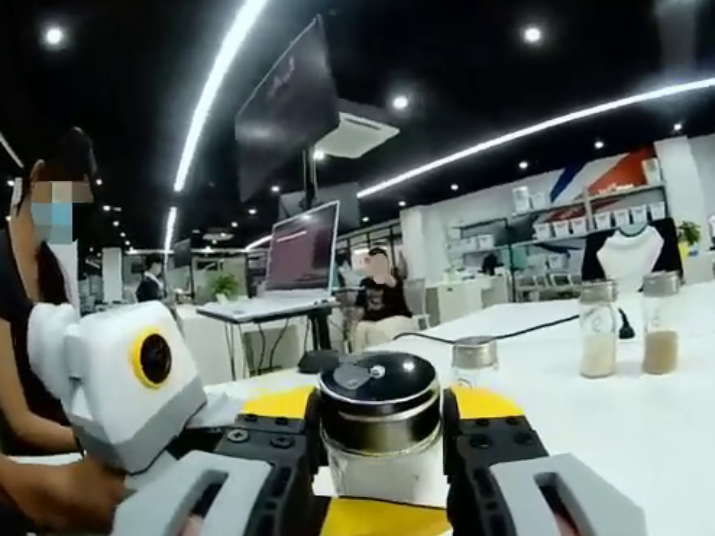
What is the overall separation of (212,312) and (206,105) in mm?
2462

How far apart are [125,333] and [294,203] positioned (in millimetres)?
2049

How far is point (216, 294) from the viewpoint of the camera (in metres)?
2.851

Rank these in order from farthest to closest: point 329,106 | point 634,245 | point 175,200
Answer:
point 175,200, point 634,245, point 329,106

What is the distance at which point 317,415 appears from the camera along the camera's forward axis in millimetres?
102

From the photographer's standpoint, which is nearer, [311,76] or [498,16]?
[311,76]

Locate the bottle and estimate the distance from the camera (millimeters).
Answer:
(379,429), 94 millimeters

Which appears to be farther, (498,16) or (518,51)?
(518,51)

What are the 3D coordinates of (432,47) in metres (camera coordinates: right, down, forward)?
(0.642, -2.009, 2.194)

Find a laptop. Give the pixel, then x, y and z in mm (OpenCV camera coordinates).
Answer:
(300, 251), at (-157, -45, 828)

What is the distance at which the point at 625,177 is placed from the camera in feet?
10.774

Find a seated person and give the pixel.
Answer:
(25, 310)

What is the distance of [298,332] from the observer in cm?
201.7

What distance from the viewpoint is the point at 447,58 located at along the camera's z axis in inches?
92.17

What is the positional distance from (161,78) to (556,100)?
4.525 m

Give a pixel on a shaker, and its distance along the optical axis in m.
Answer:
(474, 357), 0.257 m

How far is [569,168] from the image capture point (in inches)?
165.18

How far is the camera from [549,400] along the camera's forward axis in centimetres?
26.8

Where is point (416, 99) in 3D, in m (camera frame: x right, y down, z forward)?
(0.639, -1.914, 3.049)

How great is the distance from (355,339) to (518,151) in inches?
170.41

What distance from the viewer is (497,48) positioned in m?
2.107
